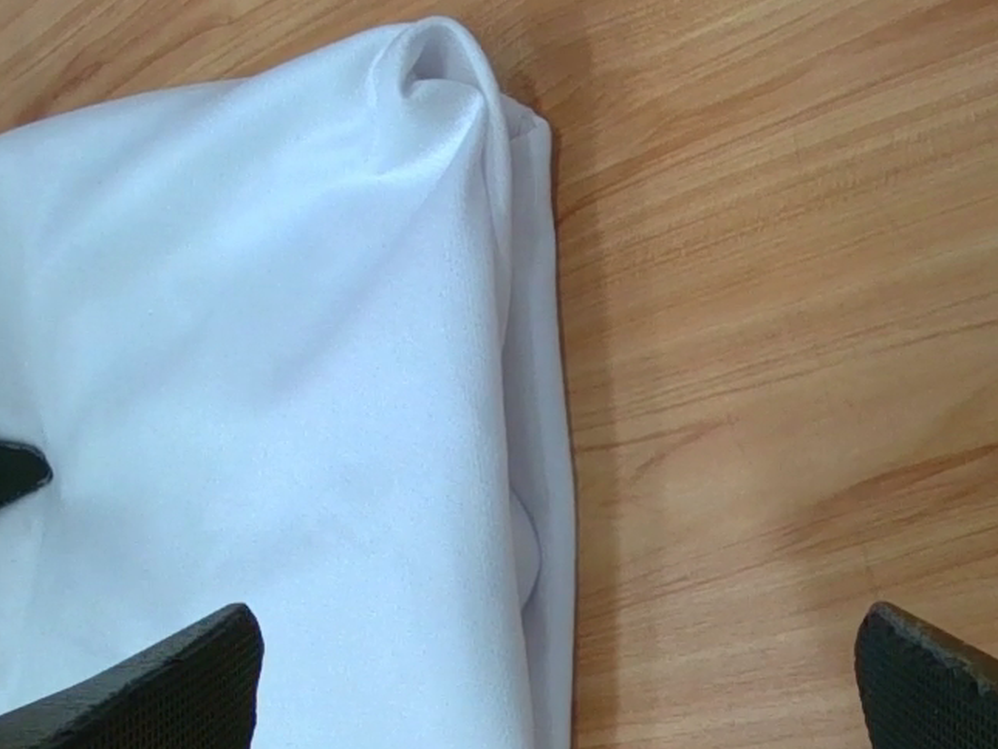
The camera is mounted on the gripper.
Is the closest approach of the TCP's axis to the white cloth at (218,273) within 2 inches? Return a boolean. Answer: false
How much approach distance remains between the fingertips and the white cloth? (in inches) Answer: 6.3
